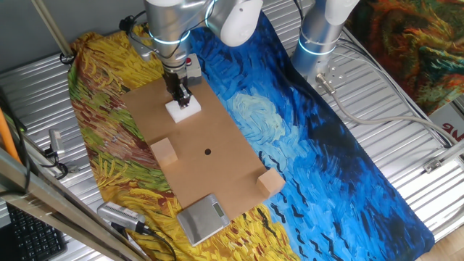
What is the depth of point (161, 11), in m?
0.732
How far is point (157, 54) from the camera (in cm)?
86.7
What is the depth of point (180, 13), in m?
0.751
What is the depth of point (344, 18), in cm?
97.8
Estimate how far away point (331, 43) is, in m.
1.056
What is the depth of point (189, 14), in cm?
76.6
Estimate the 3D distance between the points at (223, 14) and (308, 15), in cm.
37.9
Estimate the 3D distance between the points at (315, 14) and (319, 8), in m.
0.031
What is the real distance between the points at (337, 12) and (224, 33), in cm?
37.1
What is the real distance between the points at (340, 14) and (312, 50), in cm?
16.2
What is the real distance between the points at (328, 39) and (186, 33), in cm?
45.9
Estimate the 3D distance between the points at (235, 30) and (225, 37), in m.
0.028
